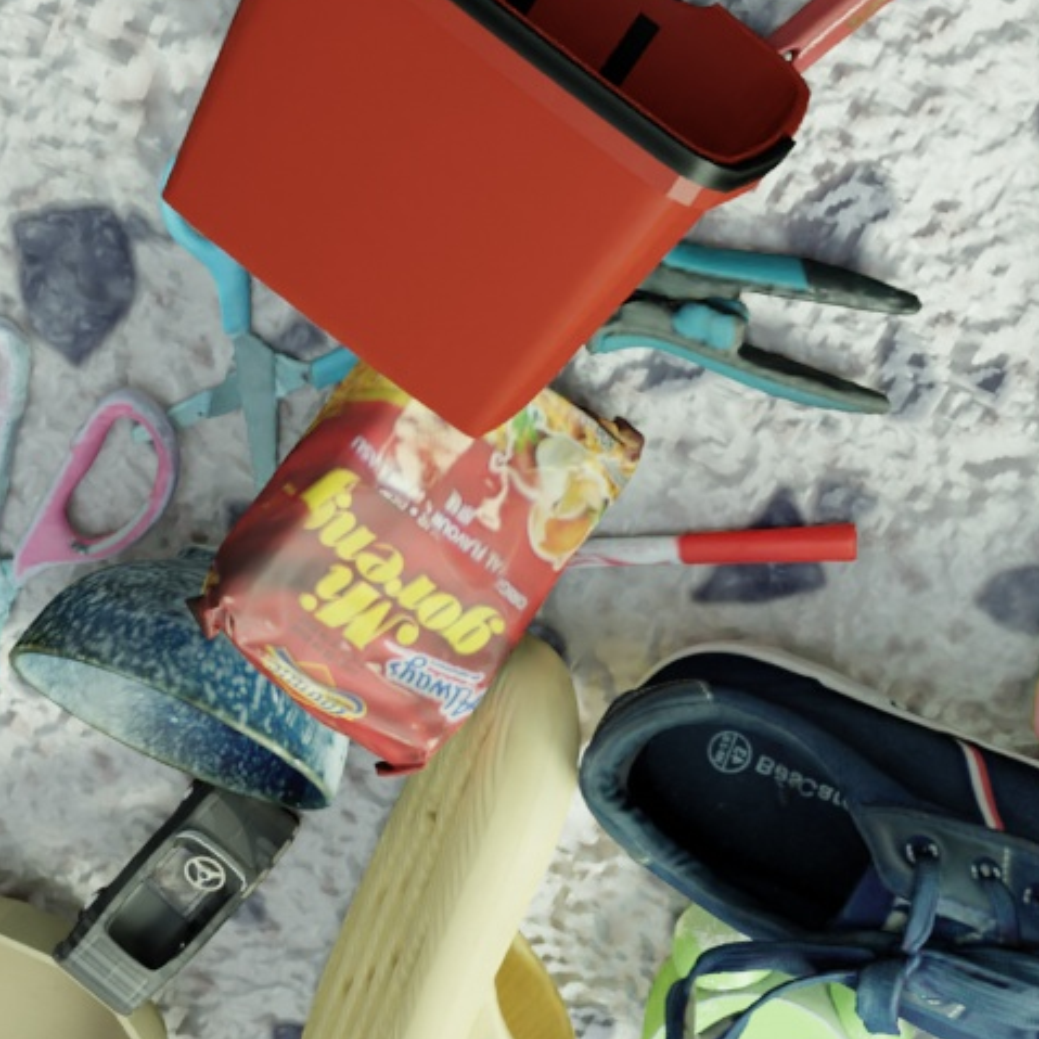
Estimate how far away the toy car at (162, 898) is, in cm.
70.1
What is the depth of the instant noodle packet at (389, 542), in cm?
61.1
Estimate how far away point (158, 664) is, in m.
0.625
